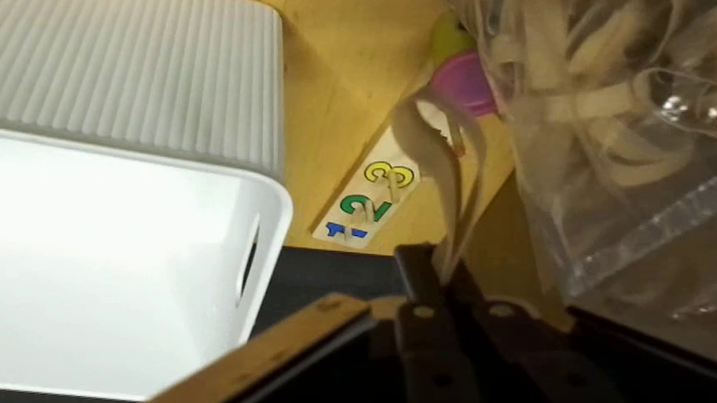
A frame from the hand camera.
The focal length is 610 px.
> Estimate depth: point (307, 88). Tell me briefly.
Somewhere near 43.7 centimeters.
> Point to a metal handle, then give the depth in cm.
No metal handle in view, so I can't say.
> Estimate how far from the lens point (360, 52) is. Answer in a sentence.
I'd say 41.6 centimeters.
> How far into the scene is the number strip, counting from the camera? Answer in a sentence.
The depth is 53.4 centimeters.
